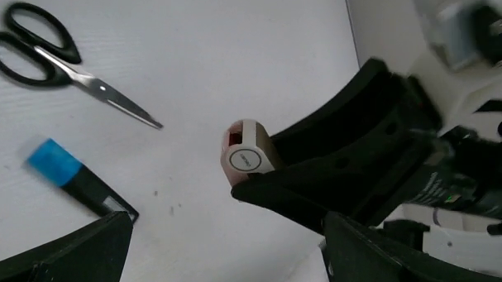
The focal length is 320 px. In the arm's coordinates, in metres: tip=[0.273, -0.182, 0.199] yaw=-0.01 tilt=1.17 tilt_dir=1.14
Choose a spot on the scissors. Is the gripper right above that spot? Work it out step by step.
Scissors: pixel (56, 61)
Spot straight below the gripper: (84, 217)
Gap right in the image: about -0.032 m
Gap up in the image: about 0.130 m
Image right, in the arm's axes = (cos(yaw), sin(yaw)) = (cos(-0.01), sin(-0.01)) = (1.000, -0.010)
Image up, in the arm's axes = (-sin(yaw), cos(yaw)) = (0.010, 1.000)
Move = gap right * image right + gap up * image up = -0.032 * (1.000, -0.010) + 0.130 * (0.010, 1.000) = (-0.031, 0.130) m
New position = tip + move = (0.273, -0.182) + (-0.031, 0.130) = (0.242, -0.052) m
Length of the move = sqrt((-0.031)^2 + 0.130^2) = 0.134 m
Lined up (within 0.02 m)? 0.134 >= 0.02, so no
